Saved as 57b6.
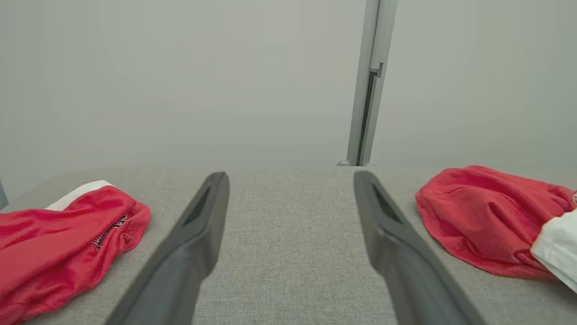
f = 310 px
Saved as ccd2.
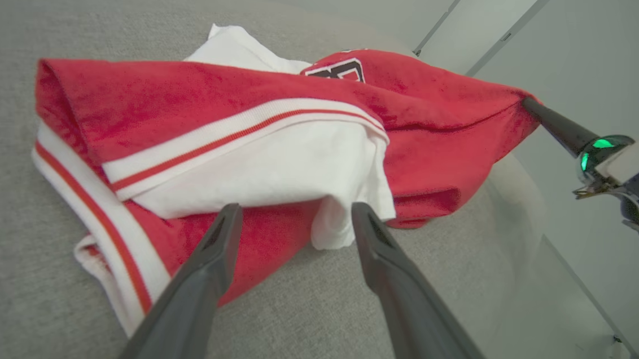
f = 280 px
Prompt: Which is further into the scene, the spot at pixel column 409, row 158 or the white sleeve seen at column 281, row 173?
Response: the spot at pixel column 409, row 158

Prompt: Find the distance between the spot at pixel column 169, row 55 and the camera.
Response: 19.8 cm

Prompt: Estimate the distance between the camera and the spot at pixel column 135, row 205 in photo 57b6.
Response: 35.1 cm

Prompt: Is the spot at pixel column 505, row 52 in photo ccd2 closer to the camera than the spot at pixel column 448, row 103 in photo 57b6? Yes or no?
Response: no

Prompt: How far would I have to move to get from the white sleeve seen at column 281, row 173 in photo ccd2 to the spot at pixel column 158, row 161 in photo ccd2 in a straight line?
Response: 5.4 cm

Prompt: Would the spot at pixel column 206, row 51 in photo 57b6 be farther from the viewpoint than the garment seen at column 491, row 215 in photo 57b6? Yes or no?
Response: yes

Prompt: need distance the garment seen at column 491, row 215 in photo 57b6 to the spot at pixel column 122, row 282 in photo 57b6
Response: 33.6 cm

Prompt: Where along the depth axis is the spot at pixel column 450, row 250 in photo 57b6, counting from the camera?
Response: 31.1 cm

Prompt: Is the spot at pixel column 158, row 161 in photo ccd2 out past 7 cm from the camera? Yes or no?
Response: yes

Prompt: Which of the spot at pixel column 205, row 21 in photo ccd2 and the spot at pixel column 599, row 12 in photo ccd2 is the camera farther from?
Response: the spot at pixel column 599, row 12 in photo ccd2

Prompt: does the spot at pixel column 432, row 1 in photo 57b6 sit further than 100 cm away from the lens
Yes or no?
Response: no

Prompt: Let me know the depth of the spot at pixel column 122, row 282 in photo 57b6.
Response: 26.9 cm

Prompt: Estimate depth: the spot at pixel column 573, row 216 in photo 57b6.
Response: 27.4 cm

